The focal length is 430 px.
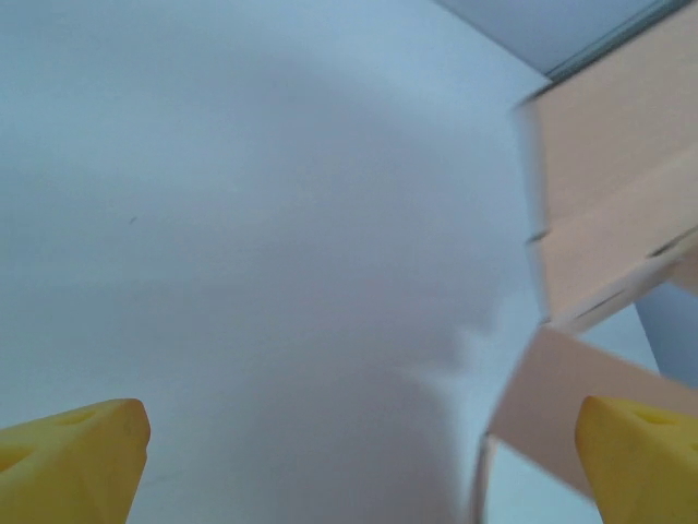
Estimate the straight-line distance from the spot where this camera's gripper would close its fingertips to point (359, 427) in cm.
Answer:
16.4

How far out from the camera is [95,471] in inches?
3.05

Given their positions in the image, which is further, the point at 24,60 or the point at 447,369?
the point at 447,369

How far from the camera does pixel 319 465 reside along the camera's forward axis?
220mm

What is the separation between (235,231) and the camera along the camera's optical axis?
23.6cm

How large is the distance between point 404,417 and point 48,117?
25.0cm

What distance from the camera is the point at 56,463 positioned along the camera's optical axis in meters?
0.068

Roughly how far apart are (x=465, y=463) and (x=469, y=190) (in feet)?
0.841

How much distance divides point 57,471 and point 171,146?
192 mm

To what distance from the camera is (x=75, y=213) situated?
7.34 inches

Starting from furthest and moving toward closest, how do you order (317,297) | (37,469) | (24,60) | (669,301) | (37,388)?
(669,301) > (317,297) > (24,60) > (37,388) > (37,469)

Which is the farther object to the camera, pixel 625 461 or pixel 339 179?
pixel 339 179

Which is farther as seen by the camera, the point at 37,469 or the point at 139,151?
the point at 139,151

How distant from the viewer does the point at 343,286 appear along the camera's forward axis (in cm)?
27.5

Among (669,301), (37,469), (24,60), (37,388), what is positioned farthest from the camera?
(669,301)

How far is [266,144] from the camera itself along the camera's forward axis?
0.273 m

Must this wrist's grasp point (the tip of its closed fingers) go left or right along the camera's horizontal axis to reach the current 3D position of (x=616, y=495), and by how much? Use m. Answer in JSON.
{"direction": "right", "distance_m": 0.049}

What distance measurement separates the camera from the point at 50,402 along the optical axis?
0.523 ft

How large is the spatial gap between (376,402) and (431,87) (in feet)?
1.102

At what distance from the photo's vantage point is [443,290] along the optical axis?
0.345 m

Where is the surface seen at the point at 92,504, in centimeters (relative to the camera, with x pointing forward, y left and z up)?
(7.6, 4.6, -4.4)

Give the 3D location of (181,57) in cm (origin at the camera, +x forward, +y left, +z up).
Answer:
(25.1, 9.7, 12.1)

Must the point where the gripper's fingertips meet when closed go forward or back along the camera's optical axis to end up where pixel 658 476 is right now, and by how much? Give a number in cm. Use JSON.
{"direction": "back", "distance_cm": 2.4}

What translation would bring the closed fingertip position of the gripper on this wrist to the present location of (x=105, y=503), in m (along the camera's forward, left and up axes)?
(-0.013, 0.047, -0.011)

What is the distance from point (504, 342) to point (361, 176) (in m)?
0.195

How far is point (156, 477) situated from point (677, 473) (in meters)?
0.177

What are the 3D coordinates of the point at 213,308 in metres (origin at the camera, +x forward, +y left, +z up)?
(0.214, 0.066, -0.023)
